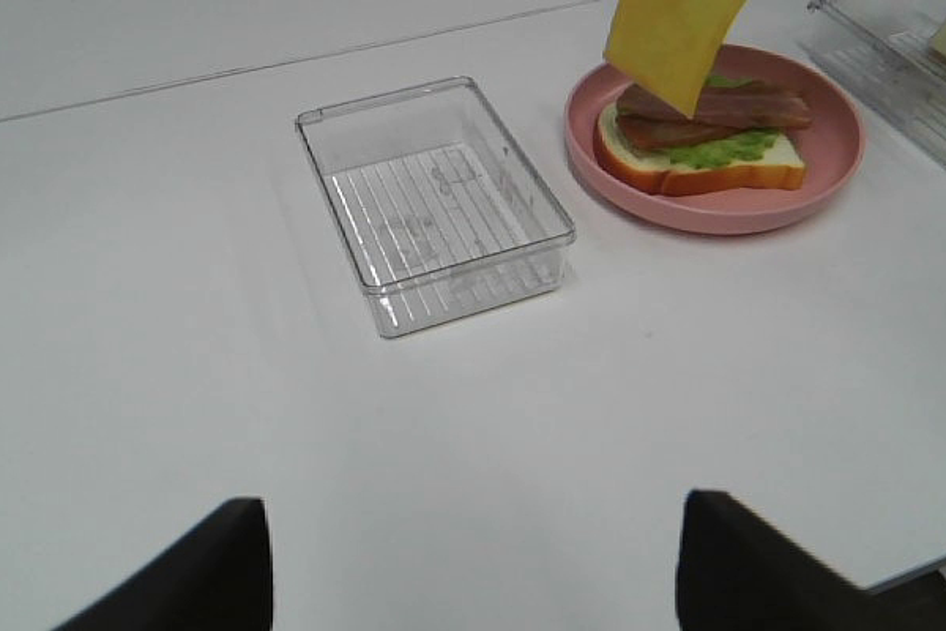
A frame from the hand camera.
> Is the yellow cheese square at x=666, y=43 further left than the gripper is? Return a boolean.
False
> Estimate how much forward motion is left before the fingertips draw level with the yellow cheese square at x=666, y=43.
Around 16.7 inches
